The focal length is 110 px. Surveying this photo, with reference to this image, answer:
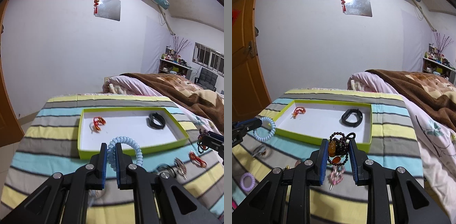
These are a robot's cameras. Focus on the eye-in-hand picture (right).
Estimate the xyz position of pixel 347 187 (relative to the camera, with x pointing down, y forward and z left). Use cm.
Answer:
(13.4, 15.3, -0.7)

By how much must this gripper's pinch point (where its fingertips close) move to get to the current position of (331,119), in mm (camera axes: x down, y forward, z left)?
(-18, 182, 30)

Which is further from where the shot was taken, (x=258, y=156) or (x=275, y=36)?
(x=275, y=36)

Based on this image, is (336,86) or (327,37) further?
(336,86)

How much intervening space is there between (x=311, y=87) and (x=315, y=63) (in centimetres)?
33.0

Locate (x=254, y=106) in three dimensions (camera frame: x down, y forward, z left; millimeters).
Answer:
(-77, 904, 1027)

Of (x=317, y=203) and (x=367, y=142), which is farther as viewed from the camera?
(x=367, y=142)

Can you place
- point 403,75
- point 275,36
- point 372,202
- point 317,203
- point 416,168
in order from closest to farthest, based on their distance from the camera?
point 372,202
point 317,203
point 416,168
point 403,75
point 275,36

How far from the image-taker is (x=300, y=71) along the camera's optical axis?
3.886ft

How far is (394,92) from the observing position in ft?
1.635

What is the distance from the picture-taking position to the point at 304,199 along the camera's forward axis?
1.61 inches

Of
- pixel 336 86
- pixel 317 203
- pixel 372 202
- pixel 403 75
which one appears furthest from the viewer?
pixel 336 86

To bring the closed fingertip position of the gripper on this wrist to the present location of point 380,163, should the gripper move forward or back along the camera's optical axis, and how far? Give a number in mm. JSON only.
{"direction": "forward", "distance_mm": 60}

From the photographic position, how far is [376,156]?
204 millimetres

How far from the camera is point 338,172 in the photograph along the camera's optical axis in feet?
0.586

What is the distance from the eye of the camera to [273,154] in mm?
205

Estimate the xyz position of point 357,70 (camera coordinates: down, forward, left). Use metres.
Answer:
(-0.571, 1.390, -0.192)

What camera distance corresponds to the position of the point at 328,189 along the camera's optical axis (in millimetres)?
151

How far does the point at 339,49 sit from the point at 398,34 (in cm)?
105.1

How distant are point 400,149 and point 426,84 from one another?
0.706 meters

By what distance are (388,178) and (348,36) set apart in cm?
143.7

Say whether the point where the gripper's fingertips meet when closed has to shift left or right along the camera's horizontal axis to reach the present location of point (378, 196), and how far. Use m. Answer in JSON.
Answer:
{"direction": "right", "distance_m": 0.028}

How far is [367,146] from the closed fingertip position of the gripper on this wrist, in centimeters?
9.2

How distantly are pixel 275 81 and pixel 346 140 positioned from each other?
56.51 inches

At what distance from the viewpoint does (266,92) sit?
85.8cm

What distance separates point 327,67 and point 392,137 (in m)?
1.247

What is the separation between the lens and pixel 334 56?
3.951 ft
